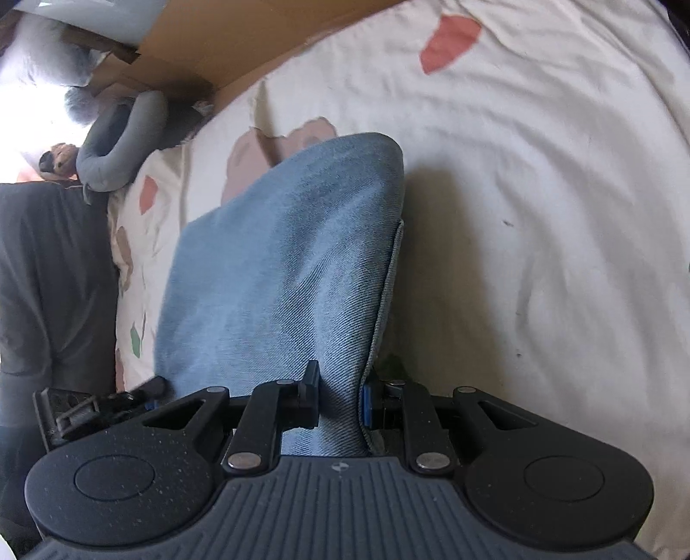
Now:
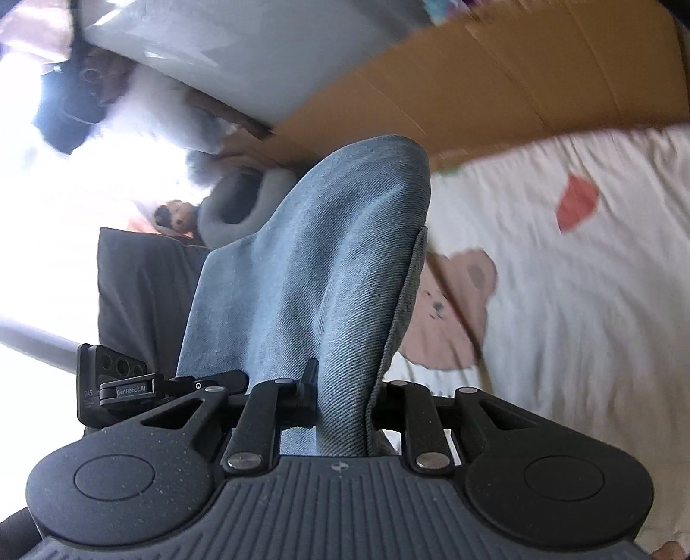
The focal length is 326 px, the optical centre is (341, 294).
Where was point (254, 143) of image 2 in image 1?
[125, 69]
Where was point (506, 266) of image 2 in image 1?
[349, 128]
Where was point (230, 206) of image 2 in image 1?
[104, 139]
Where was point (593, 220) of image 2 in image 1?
[472, 52]
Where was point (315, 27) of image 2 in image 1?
out of view
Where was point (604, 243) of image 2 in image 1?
[490, 75]
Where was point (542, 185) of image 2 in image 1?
[405, 34]
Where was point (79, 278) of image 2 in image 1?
out of view
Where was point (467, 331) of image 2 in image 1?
hidden
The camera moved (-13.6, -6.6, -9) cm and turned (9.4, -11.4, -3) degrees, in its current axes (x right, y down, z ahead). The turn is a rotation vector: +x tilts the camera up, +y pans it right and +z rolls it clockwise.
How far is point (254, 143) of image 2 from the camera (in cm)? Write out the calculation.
In image 1: (125, 69)
Lens distortion: too large to triangulate
Estimated depth ≈ 70.9 cm
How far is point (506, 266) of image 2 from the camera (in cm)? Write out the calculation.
In image 1: (349, 128)
Lens distortion: too large to triangulate
Estimated depth ≈ 36.2 cm
